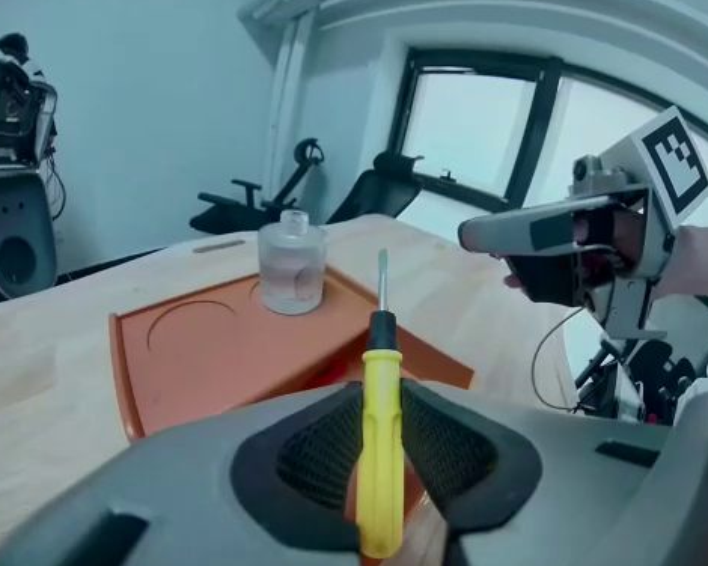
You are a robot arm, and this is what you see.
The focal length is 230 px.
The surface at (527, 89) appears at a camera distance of 80 cm.
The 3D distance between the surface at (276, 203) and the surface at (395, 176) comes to 68 cm.
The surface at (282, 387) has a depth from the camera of 16 cm.
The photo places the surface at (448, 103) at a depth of 113 cm.
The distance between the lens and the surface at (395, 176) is 115 cm.
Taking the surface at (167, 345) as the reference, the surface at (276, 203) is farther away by 107 cm.
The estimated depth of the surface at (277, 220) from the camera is 136 cm.
